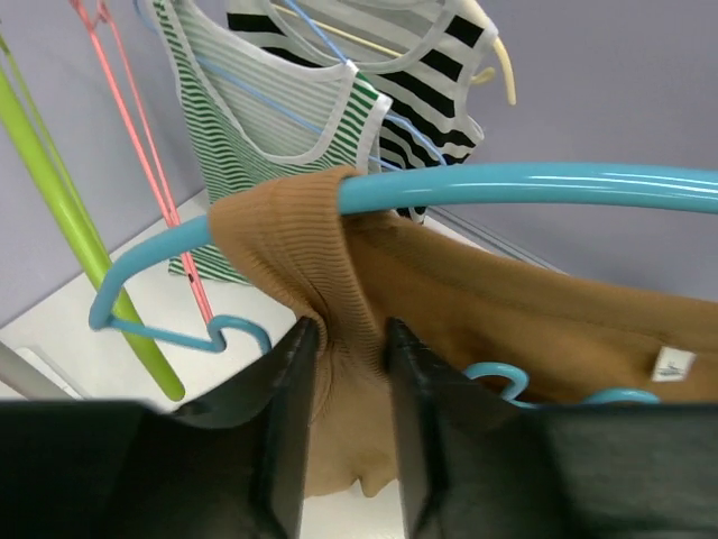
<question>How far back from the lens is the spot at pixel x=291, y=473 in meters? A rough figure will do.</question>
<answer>approx. 0.09 m</answer>
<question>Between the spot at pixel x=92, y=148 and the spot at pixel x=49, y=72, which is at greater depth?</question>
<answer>the spot at pixel x=92, y=148</answer>
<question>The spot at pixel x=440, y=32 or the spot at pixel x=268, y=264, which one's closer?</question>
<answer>the spot at pixel x=268, y=264</answer>
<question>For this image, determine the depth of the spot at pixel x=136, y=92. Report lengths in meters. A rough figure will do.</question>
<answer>approx. 0.61 m</answer>
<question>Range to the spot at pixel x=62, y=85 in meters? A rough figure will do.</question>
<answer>approx. 0.53 m</answer>
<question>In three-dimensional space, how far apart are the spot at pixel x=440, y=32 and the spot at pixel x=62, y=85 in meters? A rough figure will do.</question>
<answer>approx. 0.46 m</answer>
